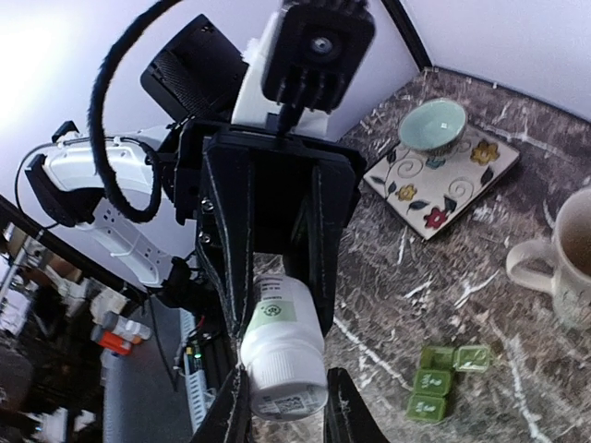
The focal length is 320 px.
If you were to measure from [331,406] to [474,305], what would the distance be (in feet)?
1.111

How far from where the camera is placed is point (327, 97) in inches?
4.89

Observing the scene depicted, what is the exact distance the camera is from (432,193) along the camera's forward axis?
1.488 ft

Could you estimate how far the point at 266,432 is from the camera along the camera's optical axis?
0.061 m

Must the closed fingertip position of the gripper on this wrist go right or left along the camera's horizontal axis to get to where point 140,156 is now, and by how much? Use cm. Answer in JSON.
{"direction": "left", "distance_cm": 13.6}

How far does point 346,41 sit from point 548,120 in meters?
0.500

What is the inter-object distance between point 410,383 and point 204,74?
0.378 meters

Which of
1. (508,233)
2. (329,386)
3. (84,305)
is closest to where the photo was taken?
(329,386)

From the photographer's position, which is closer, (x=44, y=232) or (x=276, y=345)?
(x=276, y=345)

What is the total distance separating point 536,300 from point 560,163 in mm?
212

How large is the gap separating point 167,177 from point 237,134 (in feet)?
0.455

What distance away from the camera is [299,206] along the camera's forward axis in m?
0.161

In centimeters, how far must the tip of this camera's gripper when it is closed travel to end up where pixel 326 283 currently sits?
4.0

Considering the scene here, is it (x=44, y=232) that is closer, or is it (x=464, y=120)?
(x=464, y=120)

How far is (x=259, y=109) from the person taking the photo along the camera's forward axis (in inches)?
6.15

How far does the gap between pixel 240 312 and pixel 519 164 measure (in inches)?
18.66

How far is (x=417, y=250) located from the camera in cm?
42.5

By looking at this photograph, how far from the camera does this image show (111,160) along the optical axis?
0.919ft

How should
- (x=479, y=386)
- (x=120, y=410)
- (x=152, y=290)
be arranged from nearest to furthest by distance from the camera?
(x=479, y=386) → (x=152, y=290) → (x=120, y=410)

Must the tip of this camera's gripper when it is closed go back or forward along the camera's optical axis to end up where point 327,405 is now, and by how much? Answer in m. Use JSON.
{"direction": "back", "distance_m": 0.017}

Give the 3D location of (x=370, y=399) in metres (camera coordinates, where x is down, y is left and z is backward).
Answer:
(0.219, -0.104, -0.341)

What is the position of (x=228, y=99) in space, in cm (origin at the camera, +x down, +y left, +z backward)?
(-8.5, 4.0, -20.4)

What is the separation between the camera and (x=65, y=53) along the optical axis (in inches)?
18.66

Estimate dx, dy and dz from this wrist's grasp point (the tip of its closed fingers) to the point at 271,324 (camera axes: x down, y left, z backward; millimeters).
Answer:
(-20, 5, -2)

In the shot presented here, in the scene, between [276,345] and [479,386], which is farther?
[479,386]

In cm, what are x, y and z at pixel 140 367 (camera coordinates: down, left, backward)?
(35.8, 35.9, -66.7)

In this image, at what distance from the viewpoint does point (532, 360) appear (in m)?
0.246
